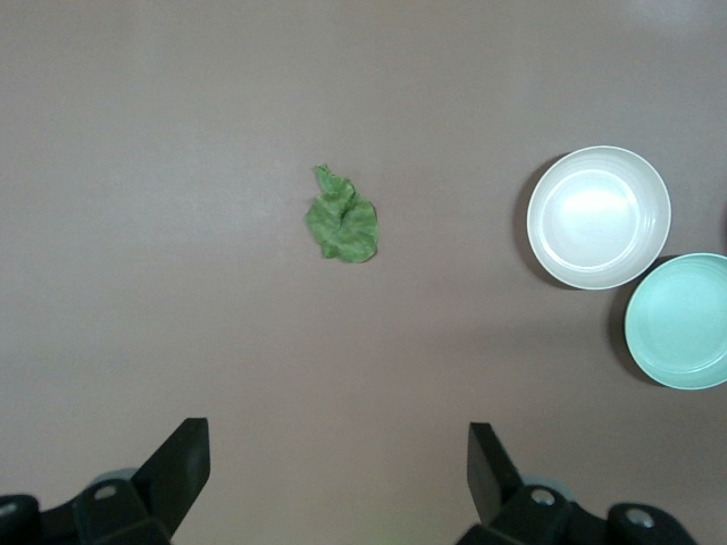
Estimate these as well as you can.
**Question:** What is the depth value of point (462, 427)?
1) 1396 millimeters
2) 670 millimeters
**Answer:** 2

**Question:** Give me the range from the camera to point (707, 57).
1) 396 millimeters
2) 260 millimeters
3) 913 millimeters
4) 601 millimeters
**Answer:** 4

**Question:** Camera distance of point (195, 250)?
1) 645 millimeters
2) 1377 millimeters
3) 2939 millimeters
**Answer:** 1

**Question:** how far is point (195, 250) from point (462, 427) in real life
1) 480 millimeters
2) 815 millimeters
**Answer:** 1

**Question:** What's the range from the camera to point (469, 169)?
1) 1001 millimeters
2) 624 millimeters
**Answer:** 2

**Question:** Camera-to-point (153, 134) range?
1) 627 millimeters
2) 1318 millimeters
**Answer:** 1

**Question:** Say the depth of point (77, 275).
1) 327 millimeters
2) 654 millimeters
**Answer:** 2

